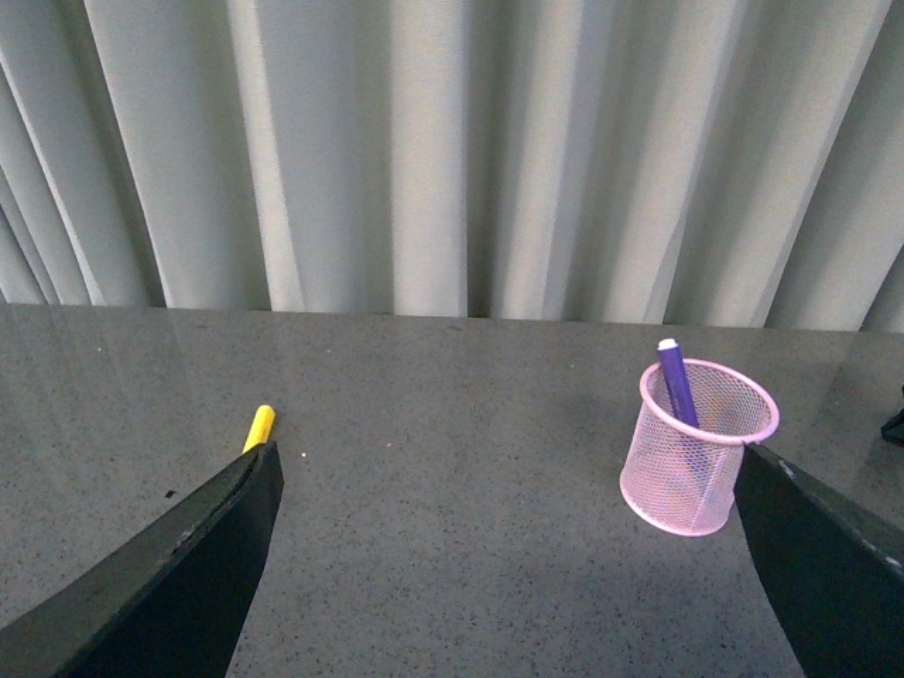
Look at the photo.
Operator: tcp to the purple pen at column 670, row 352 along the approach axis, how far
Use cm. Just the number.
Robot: 25.8
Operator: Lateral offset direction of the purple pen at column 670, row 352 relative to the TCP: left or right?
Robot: right
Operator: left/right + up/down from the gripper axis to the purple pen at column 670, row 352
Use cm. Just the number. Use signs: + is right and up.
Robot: 14.3, -12.9
